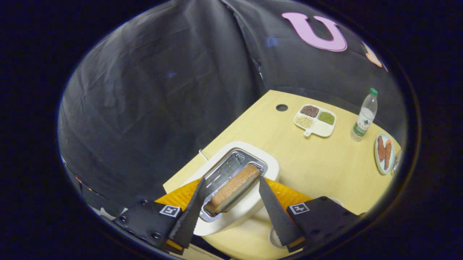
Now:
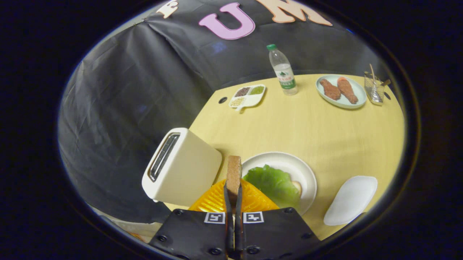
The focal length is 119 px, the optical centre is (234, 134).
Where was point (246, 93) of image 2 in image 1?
[316, 116]
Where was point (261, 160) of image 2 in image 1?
hidden
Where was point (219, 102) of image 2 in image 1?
[276, 107]
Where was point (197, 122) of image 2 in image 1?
[244, 120]
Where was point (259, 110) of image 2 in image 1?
[326, 144]
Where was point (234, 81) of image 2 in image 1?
[293, 87]
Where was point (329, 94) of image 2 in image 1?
[379, 155]
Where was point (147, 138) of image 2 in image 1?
[170, 118]
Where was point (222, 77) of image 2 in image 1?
[284, 78]
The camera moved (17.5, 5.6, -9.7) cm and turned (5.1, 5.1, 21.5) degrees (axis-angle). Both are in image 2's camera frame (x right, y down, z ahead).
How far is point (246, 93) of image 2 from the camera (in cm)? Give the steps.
Same point in image 1: (316, 116)
Lens distortion: too large to triangulate
Estimated depth ≈ 50.5 cm
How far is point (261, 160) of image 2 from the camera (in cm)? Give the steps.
Same point in image 1: hidden, so can't triangulate
Estimated depth ≈ 28.0 cm
